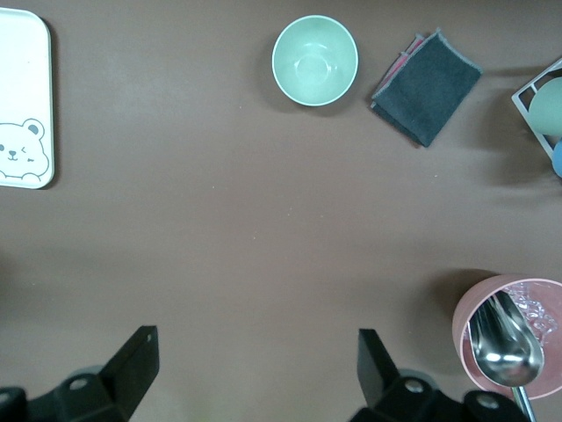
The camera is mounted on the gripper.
Q1. From the camera's point of view, which is nearer: the point at (406,31) or the point at (90,342)?
A1. the point at (406,31)

Q2. The point at (405,399): more than 2.8 inches from the lens or not?
A2. yes

Q3. Is it more than 50 inches from the camera to the point at (484,129)?
A3. no

Q4. What's the camera's distance to the point at (316,58)? (in inches) No need to be exact.
A4. roughly 20 inches

Q5. What's the depth to the point at (39,25)? (in inches) No need to be exact.
A5. roughly 20 inches

Q6. What's the 3D distance the point at (406,31) to the point at (316,58)? (in inches) No need to be exact.
A6. roughly 6 inches

